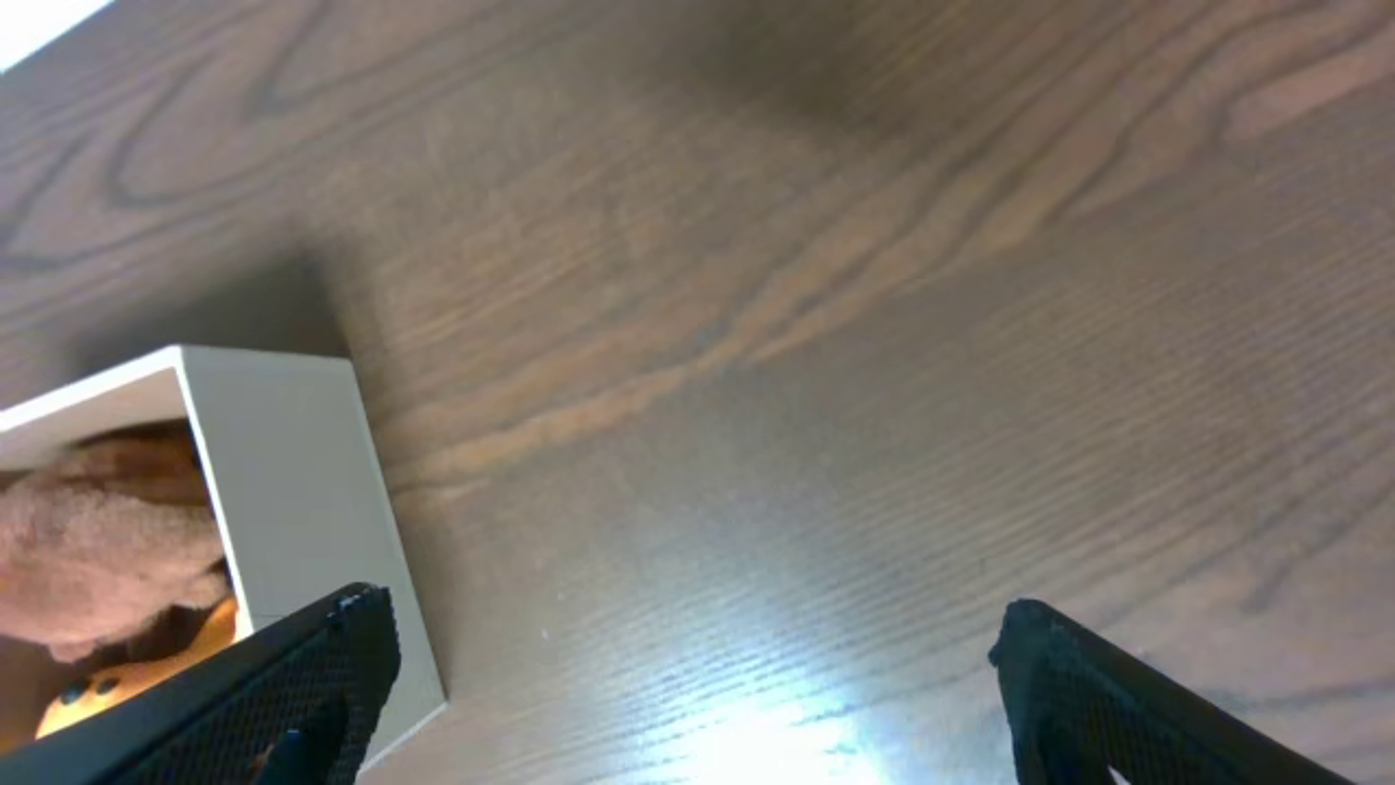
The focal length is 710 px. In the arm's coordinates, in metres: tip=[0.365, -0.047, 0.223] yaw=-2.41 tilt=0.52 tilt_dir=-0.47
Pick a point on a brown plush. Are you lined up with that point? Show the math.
Brown plush: at (110, 526)
Going straight down, the gripper lands at: (794, 491)
Offset right in the picture ≈ -0.300 m
Offset up in the picture ≈ -0.018 m
Picture right, in the arm's axes = (cos(yaw), sin(yaw)) = (cos(-2.41), sin(-2.41)) = (-0.744, -0.668)
Picture up, in the arm's axes = (-sin(yaw), cos(yaw)) = (0.668, -0.744)
Move = offset right * picture right + offset up * picture up = -0.300 * (-0.744, -0.668) + (-0.018) * (0.668, -0.744) = (0.211, 0.214) m
Target = tip + move = (0.365, -0.047) + (0.211, 0.214) = (0.576, 0.167) m
Length of the move = sqrt(0.211^2 + 0.214^2) = 0.301 m
Lined up (within 0.02 m)? 0.301 >= 0.02, so no
